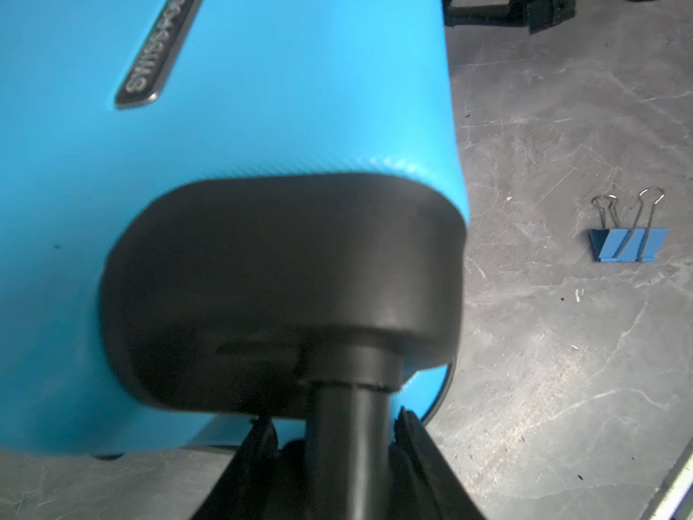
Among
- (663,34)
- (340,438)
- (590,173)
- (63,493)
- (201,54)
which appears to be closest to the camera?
(340,438)

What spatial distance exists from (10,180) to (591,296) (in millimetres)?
397

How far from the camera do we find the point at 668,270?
0.293 metres

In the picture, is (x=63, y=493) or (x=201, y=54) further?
(x=63, y=493)

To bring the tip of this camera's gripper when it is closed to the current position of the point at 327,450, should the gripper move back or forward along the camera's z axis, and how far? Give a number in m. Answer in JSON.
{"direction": "back", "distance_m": 0.040}

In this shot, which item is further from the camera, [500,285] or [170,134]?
[500,285]

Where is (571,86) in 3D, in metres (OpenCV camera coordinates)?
(0.280, -0.202, 0.371)

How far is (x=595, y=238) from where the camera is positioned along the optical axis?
0.302m

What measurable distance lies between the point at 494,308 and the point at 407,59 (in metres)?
0.275

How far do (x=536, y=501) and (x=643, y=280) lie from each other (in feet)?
0.723

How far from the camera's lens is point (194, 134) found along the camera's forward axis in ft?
0.227

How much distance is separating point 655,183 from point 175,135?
17.89 inches

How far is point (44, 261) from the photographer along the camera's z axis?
67 millimetres

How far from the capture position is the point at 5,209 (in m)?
0.070

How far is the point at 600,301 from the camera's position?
11.35 inches

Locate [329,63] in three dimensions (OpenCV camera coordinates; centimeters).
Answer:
(-0.4, -4.4, 6.9)

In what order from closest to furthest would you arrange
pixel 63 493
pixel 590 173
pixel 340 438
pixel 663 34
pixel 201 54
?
pixel 340 438 < pixel 201 54 < pixel 63 493 < pixel 590 173 < pixel 663 34

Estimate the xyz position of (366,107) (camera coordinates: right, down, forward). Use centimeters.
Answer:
(0.4, -3.1, 6.4)

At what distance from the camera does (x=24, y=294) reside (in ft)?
0.218

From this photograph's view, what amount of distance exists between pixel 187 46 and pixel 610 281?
0.380m

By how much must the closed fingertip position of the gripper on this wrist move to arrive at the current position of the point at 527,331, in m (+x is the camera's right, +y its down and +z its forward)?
(0.178, 0.013, 0.191)

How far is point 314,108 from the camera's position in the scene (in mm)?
65

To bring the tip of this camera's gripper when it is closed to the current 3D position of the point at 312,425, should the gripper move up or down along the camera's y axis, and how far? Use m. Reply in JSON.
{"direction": "up", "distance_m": 0.022}

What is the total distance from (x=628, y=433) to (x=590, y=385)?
0.040 m

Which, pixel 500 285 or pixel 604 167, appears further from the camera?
pixel 604 167

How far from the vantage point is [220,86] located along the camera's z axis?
73 millimetres

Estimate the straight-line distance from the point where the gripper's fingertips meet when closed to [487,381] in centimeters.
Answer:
23.1
